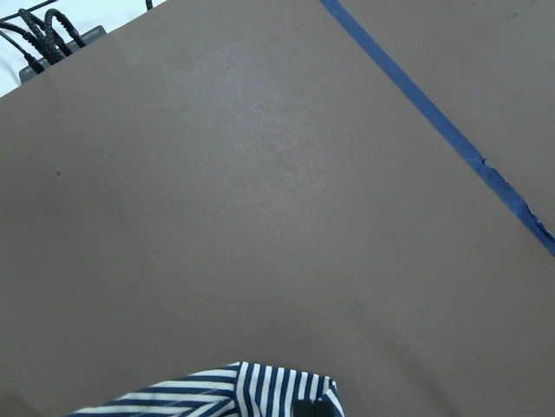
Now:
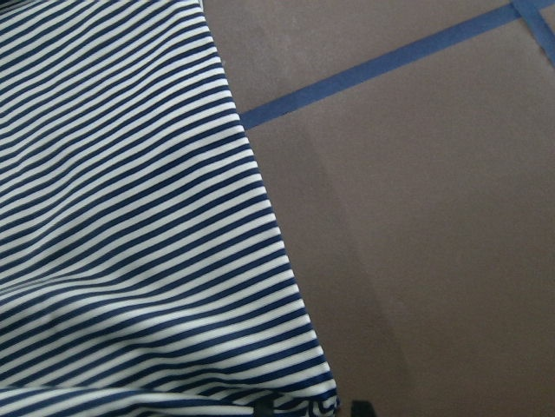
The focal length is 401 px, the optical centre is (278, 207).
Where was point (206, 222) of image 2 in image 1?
out of view
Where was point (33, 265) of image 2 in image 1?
out of view
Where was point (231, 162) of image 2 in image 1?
out of view
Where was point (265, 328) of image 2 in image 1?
out of view
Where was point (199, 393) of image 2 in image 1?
out of view
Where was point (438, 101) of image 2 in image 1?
out of view
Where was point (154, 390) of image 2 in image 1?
out of view
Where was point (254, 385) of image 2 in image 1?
out of view
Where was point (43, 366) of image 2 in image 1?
out of view
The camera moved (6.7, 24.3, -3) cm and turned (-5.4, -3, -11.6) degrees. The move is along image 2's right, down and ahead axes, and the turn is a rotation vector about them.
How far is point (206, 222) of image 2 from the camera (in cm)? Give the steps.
Match in image 1: out of view, so can't triangulate
Depth by eye ≈ 18.8 cm
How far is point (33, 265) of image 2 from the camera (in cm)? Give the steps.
Match in image 1: out of view, so can't triangulate
Depth by eye ≈ 19.2 cm
